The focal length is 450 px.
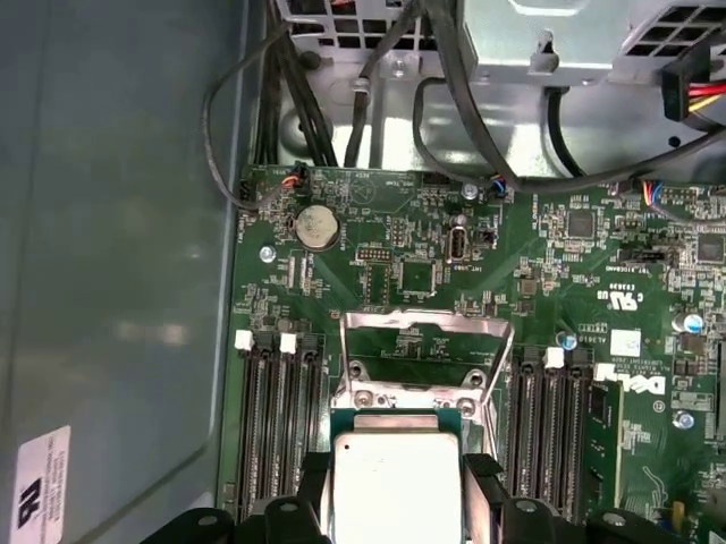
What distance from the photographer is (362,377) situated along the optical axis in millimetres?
209

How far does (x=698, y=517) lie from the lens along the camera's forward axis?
0.179 metres

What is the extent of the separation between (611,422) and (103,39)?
21.4 cm

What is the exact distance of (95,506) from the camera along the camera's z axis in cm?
12.8

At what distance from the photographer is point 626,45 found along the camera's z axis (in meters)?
0.206

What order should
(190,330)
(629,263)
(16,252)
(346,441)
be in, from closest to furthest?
(16,252)
(346,441)
(190,330)
(629,263)

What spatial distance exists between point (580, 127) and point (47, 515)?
25.6cm

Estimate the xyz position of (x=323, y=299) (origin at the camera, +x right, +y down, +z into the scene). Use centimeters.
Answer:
(-1.9, 1.0, 21.4)

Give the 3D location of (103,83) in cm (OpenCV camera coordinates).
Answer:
(-7.1, -5.3, 12.1)

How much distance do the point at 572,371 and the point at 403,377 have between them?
0.074 m

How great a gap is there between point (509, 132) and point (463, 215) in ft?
0.196

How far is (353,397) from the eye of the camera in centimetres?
20.6

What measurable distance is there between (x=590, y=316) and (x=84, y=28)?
8.41 inches

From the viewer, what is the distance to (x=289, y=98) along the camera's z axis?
236 mm

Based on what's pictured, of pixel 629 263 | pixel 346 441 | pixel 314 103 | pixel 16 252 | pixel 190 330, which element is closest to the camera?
pixel 16 252

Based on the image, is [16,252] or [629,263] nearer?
[16,252]

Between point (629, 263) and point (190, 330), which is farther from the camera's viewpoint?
point (629, 263)

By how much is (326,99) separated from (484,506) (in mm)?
203

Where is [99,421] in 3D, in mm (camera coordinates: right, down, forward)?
(-76, 41, 127)

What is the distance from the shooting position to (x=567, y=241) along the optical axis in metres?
0.207

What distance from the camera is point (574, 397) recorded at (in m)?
0.199

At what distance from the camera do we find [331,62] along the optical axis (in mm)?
237

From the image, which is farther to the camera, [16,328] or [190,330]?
[190,330]
